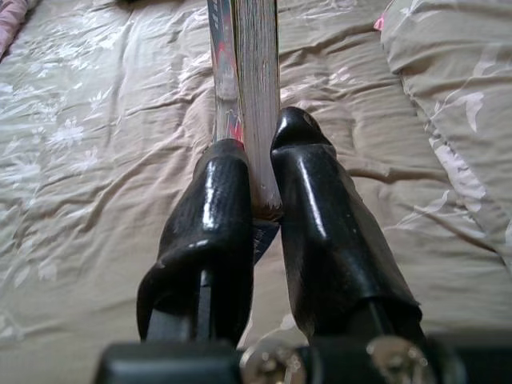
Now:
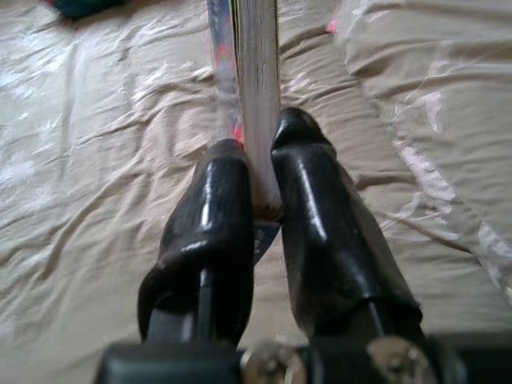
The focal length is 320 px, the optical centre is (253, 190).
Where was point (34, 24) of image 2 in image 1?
[94, 3]
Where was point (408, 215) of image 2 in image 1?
[435, 210]
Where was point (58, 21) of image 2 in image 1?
[115, 2]
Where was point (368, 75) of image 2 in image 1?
[410, 73]
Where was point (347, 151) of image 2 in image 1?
[379, 146]
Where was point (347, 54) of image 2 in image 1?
[391, 51]
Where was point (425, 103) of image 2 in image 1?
[465, 103]
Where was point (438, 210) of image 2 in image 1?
[466, 208]
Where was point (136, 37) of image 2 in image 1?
[187, 21]
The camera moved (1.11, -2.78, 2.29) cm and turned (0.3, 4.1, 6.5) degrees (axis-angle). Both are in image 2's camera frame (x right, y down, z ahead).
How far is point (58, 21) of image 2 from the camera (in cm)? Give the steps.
Same point in image 1: (115, 2)
Lens distortion: small
Without the rotation = (115, 2) rotated by (-0.3, -4.1, -6.5) degrees = (66, 16)
Disparity in x = 66 - 58 = 8 px, too small to triangulate
Depth by eye ≈ 91.0 cm
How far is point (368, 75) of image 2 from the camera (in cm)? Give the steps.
Same point in image 1: (410, 73)
Lens distortion: small
Without the rotation = (410, 73) rotated by (-0.3, -4.1, -6.5) degrees = (369, 63)
Disparity in y = 63 - 75 = -12 px
Pixels from centre = 63 - 190 = -127 px
Depth = (focal length · move down - pixels from centre · move ahead) / disparity = (320 · (-2.78) - (-127) · 2.29) / (-12) = (-889.6 - (-290.83)) / (-12) = -598.77 / (-12) = 49.9 cm
